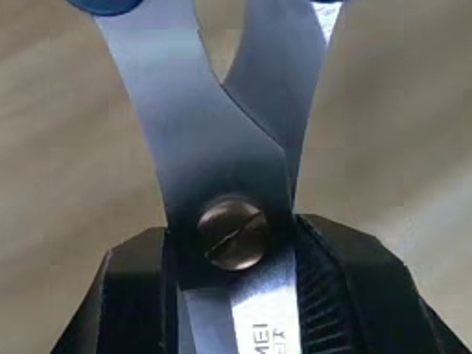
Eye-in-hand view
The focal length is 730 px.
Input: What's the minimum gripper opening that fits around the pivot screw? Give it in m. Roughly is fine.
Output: 0.01
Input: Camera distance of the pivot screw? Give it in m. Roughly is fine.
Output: 0.10
